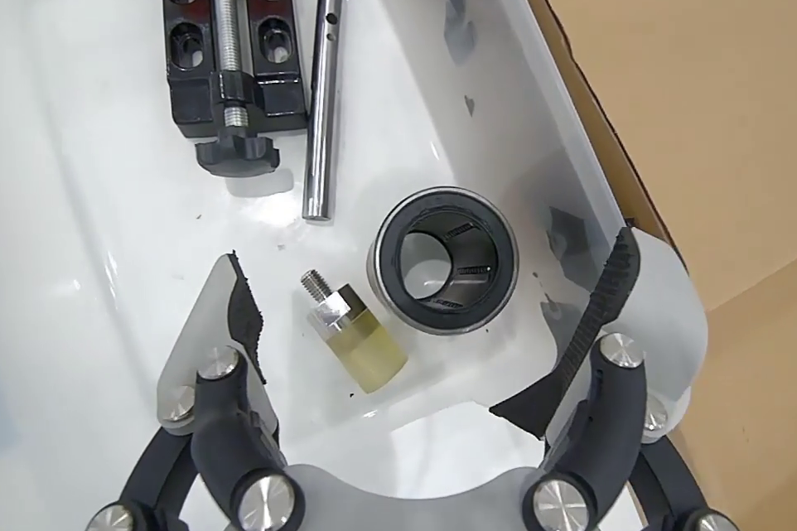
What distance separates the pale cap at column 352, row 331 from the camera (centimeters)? That's 17.3 centimeters.
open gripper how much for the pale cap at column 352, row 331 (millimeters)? Maybe 23 millimeters.
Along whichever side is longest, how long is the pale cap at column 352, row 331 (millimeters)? I'd guess 60 millimeters.
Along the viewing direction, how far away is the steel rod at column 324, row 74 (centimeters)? 19.5 centimeters, roughly.
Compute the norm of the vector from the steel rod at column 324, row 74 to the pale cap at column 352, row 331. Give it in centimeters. Approximately 12.4 centimeters.
